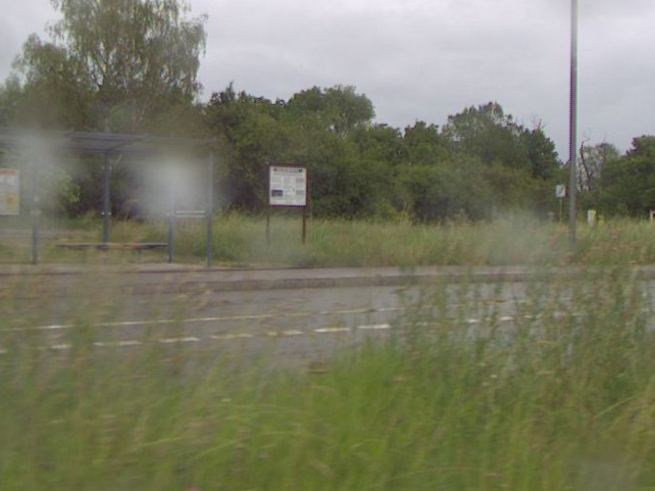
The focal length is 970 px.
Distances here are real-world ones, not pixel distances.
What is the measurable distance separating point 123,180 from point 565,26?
72.8 feet

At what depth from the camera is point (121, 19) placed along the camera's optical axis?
3807 cm

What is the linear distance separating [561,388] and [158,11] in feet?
117

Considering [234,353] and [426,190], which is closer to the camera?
[234,353]

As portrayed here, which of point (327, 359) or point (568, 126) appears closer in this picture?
point (327, 359)

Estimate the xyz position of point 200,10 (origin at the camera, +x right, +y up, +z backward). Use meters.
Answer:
(-5.32, 9.34, -39.16)

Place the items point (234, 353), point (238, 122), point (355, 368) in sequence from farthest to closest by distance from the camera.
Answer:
point (238, 122) → point (355, 368) → point (234, 353)

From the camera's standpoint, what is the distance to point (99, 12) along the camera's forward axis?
137 ft

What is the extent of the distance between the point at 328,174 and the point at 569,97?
1704 cm

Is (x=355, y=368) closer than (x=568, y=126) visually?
Yes

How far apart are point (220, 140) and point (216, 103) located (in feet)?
7.04

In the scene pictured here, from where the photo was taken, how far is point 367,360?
462 centimetres

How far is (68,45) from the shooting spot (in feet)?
144

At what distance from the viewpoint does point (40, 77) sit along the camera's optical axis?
38529 mm

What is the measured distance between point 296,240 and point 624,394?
15.6m

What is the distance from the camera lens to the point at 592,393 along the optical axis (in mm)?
5346

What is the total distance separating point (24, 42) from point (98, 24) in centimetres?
353

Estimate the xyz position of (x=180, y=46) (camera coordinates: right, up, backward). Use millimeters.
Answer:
(-6288, 8127, -40332)

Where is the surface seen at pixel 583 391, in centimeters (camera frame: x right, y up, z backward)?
(127, -71, -521)

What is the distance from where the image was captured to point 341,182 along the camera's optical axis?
1587 inches

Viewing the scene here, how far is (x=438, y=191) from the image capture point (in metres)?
72.7

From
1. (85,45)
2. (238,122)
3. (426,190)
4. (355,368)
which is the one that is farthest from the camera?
(426,190)

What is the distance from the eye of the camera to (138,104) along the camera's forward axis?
41207 millimetres
